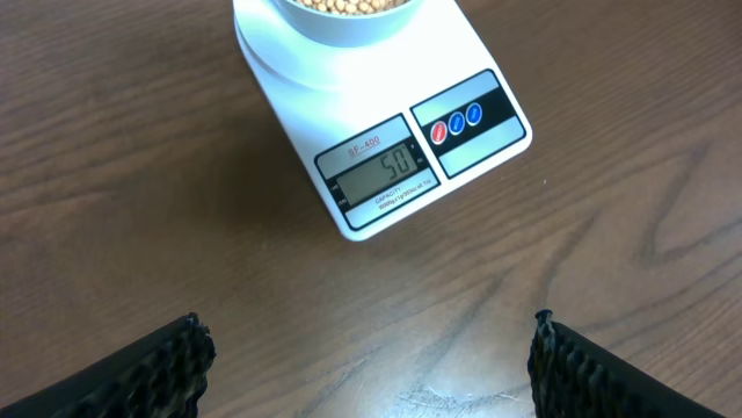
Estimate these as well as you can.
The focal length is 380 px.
**Question:** What's the tool-frame vertical offset between the gripper's line and the scale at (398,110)?
**Answer:** In the gripper frame, the vertical correction needed to align with the scale is 2.0 centimeters up.

**Question:** From the wrist camera, does the scale show up left or right of the gripper?
**Answer:** Measured against the claw, the scale lies right.

**Question:** Please check if the fingers are aligned to the display within 3 centimeters.
**Answer:** yes

**Question:** Based on the hand-eye camera, up or down to aim at the bowl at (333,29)?
**Answer:** Seen from the hand camera, aiming at the bowl calls for a shift up.

